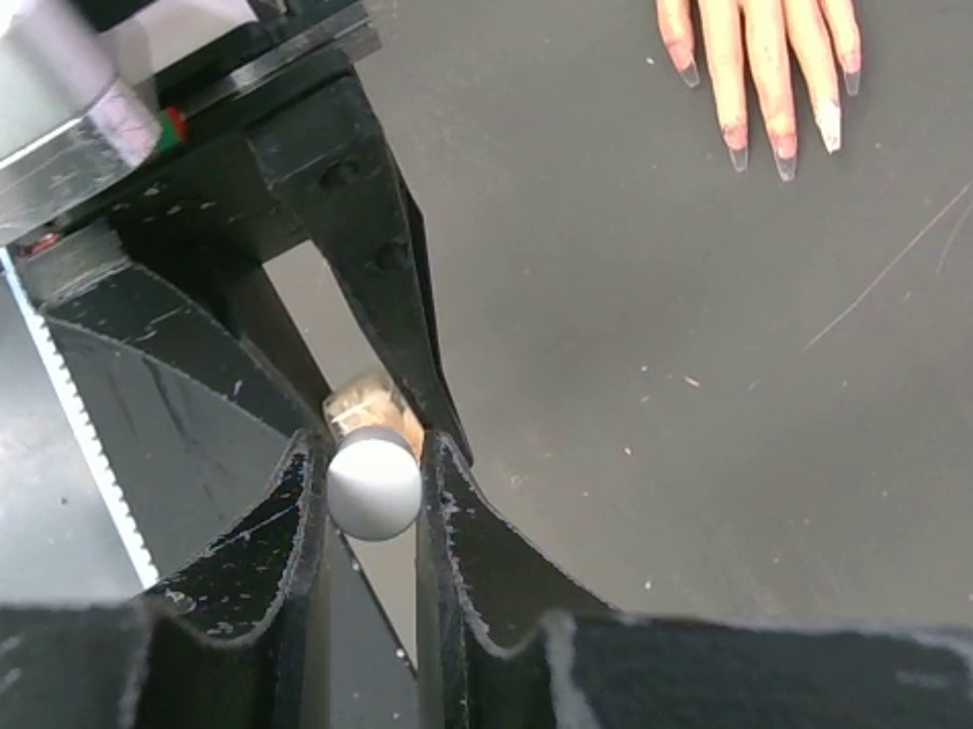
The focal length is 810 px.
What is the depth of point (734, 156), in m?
0.42
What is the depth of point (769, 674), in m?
0.03
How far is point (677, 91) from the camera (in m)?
0.43
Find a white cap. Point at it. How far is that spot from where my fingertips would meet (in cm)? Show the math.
Where the fingertips would meet: at (383, 447), depth ≈ 14.9 cm
White cap: at (373, 480), depth ≈ 12.2 cm
Ahead = object depth − fingertip depth = 12.2 − 14.9 = -2.7 cm
Right of the fingertips ≈ -0.1 cm
Down from the fingertips ≈ 0.1 cm
Straight-line distance = √(ahead² + right² + down²) = √((-2.7)² + (-0.1)² + 0.1²) = 2.7 cm
